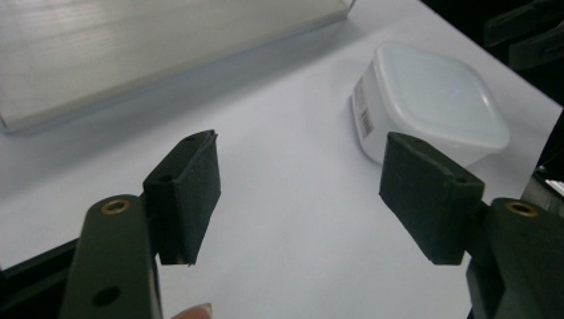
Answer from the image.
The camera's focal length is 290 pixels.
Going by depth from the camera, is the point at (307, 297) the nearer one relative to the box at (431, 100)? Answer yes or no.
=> Yes
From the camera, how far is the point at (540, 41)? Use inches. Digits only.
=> 9
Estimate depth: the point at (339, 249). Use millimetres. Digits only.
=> 222
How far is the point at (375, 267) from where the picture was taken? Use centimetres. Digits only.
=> 22
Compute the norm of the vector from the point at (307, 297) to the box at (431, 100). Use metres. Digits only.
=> 0.19
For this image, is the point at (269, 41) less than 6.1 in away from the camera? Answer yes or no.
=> No
